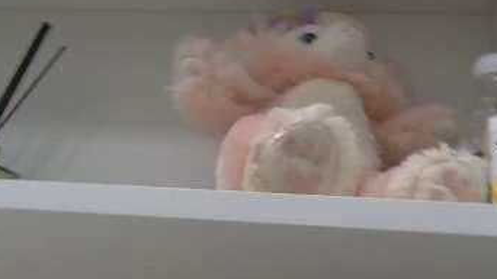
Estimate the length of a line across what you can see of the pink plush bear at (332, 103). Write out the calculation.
Physical span ≈ 21.5 cm
Edges: (173, 95), (449, 109)
Apparent span = √((449 − 173)² + (109 − 95)²) = 276 px
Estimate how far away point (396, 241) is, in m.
0.300
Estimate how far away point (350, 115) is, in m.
0.436
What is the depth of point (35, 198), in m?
0.312
